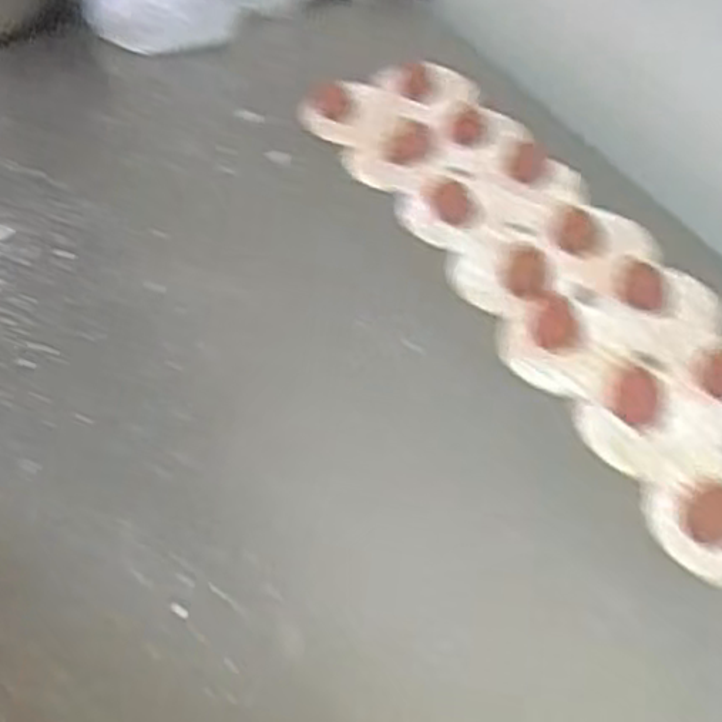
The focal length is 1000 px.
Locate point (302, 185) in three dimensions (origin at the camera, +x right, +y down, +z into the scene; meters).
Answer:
(-0.047, -0.142, 0.801)

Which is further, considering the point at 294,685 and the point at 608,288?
the point at 608,288

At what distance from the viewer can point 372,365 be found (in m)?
0.671

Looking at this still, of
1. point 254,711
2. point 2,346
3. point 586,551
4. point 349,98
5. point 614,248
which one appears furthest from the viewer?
point 349,98

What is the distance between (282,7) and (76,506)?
1.879ft

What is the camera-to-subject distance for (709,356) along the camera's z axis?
673 mm

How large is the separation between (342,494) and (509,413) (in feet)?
0.395

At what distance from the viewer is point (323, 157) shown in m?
0.822

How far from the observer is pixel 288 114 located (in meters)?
0.863

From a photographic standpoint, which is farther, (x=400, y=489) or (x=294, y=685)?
(x=400, y=489)

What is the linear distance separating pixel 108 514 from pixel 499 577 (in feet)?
0.738

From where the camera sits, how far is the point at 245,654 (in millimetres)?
538

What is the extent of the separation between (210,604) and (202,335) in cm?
20.1

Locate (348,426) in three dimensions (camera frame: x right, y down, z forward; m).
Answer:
(-0.009, 0.041, 0.641)

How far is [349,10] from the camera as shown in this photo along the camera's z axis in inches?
38.59

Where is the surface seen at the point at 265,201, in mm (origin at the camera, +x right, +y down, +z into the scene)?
(-76, -127, 789)

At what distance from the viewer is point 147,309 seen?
70.3 cm

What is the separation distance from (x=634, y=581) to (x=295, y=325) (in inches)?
10.56

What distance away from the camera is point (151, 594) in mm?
552

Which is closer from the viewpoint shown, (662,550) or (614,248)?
(662,550)

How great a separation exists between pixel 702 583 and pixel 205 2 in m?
0.644

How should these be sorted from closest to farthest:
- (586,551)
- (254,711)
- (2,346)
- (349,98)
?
1. (254,711)
2. (586,551)
3. (2,346)
4. (349,98)

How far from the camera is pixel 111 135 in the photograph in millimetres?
848
